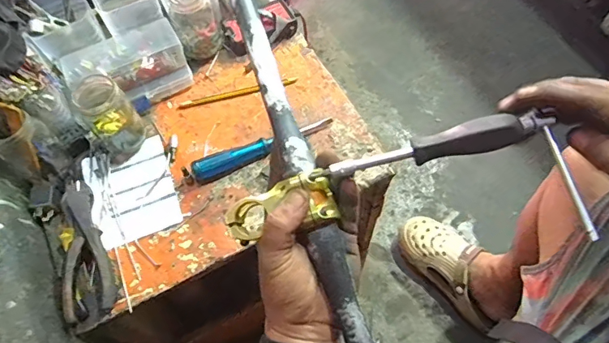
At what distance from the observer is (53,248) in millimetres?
577

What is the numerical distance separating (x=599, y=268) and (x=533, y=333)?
0.103 metres

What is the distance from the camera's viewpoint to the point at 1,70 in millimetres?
549

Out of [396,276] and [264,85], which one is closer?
[264,85]

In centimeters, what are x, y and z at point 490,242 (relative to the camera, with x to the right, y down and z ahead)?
(43.2, 16.4, 106.1)

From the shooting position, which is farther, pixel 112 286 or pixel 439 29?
pixel 439 29

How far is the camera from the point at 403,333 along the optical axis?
980 millimetres

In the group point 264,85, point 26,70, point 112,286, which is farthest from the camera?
point 26,70

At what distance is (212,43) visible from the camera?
0.682 m

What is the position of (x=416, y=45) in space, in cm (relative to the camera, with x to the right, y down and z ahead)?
(32.6, -36.9, 133.0)

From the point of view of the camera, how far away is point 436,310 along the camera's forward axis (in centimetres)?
99.5

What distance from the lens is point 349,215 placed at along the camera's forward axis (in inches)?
15.68

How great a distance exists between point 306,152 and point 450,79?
1002mm

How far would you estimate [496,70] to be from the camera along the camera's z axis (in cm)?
133.4

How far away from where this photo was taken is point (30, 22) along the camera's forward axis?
2.045ft

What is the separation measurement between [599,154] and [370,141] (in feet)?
1.065

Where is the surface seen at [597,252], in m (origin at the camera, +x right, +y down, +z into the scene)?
(0.324, 0.090, 0.504)

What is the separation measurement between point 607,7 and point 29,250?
1.406 meters

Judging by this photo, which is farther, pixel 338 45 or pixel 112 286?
pixel 338 45

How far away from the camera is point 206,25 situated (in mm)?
672

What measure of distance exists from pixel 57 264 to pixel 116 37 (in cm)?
32.8

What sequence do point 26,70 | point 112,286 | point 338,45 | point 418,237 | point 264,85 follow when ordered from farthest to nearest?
point 338,45, point 418,237, point 26,70, point 112,286, point 264,85

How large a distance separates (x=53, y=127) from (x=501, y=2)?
1.334 meters
